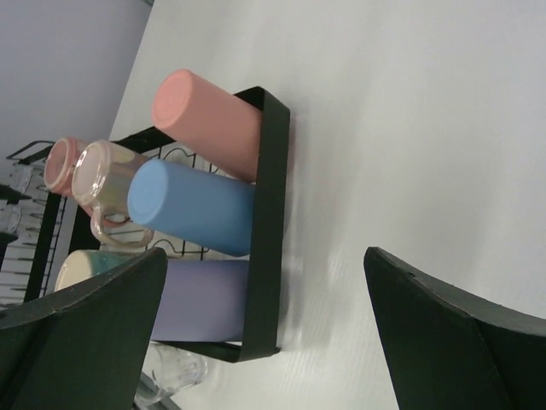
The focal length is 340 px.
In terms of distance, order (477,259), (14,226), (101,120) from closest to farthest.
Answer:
(477,259) → (14,226) → (101,120)

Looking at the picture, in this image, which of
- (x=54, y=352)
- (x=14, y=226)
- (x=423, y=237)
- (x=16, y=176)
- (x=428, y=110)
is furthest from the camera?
(x=16, y=176)

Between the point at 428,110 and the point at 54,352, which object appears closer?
the point at 54,352

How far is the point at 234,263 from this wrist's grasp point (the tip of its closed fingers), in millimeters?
195

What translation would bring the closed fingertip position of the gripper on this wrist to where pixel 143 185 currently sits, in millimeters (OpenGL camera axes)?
(-110, 40, -145)

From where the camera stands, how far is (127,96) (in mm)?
707

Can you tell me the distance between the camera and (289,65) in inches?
17.33

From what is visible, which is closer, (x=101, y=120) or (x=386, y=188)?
(x=386, y=188)

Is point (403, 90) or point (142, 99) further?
point (142, 99)

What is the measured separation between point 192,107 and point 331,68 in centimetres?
19.2

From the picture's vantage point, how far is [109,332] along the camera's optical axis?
96 mm

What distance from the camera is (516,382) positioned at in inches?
2.37

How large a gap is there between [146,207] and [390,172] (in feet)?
0.752

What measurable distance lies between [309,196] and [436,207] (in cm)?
13.3

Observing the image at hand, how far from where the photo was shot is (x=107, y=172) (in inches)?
15.26

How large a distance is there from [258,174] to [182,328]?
0.156m

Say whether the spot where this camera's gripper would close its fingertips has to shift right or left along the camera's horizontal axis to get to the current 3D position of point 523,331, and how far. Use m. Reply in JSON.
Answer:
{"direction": "right", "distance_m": 0.050}

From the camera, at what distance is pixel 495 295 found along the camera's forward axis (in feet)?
0.833

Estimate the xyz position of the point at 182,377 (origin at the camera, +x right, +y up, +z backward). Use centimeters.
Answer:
(-11.7, -21.7, -42.6)

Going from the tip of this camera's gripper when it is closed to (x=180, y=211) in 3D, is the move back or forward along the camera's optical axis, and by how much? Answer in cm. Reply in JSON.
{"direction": "forward", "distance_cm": 13.6}

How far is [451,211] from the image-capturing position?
286 millimetres

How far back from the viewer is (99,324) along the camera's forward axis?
9.0 centimetres

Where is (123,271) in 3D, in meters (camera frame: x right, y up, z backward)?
(-0.049, -0.021, -0.109)

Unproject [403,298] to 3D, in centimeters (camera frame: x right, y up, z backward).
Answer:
(4.2, -2.9, -10.8)

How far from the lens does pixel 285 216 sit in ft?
1.277

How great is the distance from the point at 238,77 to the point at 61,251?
41.1 cm

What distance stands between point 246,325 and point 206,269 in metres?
0.062
